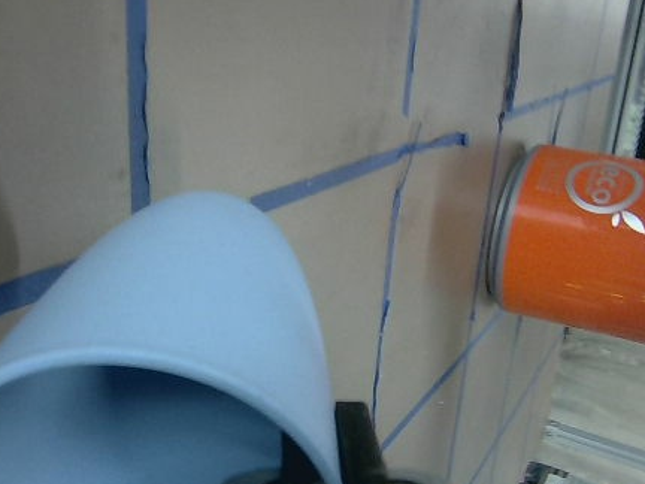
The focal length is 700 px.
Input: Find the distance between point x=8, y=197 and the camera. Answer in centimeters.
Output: 19.6 centimeters, roughly.
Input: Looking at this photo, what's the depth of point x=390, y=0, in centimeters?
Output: 39.1 centimeters, roughly.
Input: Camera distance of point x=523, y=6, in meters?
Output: It's 0.621 meters away.
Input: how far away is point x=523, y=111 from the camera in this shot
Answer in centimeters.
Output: It's roughly 71.7 centimeters from the lens.
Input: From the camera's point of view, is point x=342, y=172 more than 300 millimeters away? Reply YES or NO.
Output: YES
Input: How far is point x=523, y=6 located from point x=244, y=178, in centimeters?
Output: approx 41.8 centimeters
